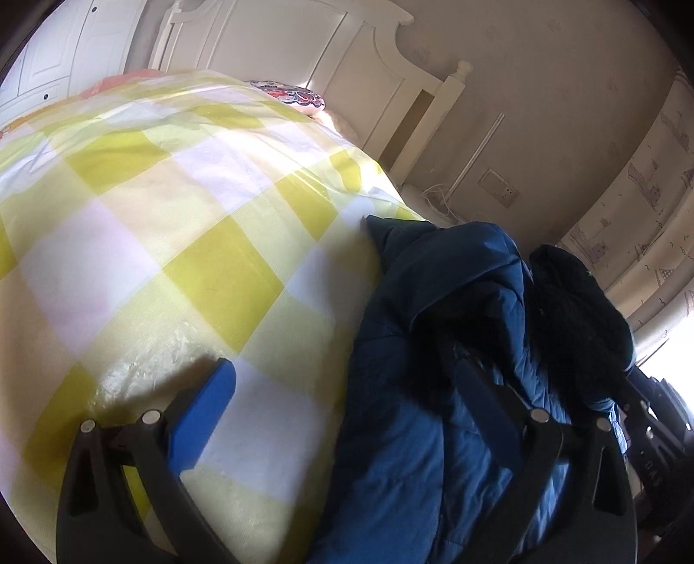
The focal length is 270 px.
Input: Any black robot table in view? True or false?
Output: False
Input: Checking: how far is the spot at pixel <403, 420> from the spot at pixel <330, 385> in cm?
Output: 4.3
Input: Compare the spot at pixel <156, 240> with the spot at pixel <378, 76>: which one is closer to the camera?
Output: spot at pixel <156, 240>
